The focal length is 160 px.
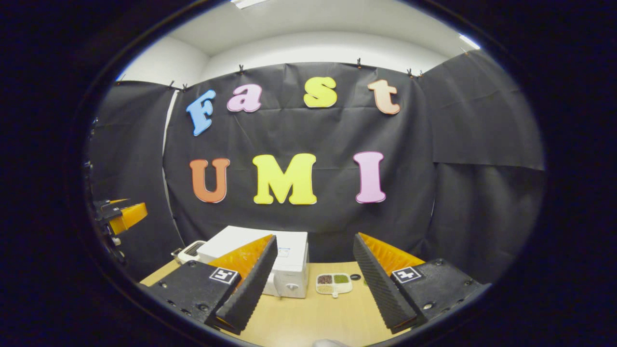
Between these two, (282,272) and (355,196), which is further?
(355,196)

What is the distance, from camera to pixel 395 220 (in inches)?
30.12

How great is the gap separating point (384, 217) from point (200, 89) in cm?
157.7

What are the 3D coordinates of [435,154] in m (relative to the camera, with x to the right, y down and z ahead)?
(0.734, -0.153, 0.666)

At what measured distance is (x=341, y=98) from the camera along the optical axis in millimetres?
743

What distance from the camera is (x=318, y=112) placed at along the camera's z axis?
758 millimetres

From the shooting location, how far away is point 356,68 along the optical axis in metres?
0.702

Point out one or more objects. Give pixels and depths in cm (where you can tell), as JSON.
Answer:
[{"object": "matte black cloth wall", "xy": [313, 134], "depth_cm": 77.8}, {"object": "pale wooden tabletop", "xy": [318, 315]}]

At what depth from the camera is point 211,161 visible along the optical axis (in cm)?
76.8

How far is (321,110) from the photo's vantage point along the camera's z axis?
75.6 cm

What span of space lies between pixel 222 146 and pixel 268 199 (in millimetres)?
454

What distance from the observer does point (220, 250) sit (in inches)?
17.35

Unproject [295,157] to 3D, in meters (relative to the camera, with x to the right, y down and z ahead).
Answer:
(-0.082, -0.118, 0.805)

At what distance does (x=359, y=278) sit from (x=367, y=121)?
0.921 meters

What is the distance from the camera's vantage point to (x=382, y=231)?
2.561 feet

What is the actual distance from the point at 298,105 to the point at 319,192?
1.828 ft

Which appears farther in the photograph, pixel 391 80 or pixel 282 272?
pixel 391 80
